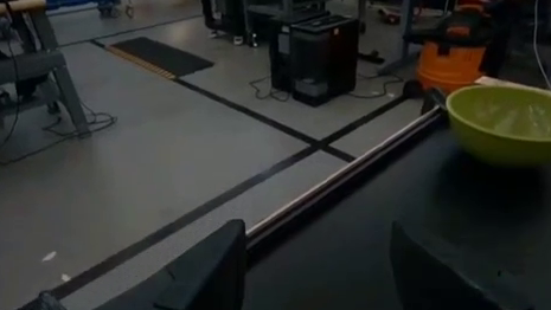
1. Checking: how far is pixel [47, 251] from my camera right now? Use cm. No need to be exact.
167
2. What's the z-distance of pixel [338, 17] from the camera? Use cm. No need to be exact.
283
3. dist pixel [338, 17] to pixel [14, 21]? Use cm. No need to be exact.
202
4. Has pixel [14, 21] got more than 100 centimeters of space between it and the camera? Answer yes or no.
Yes.
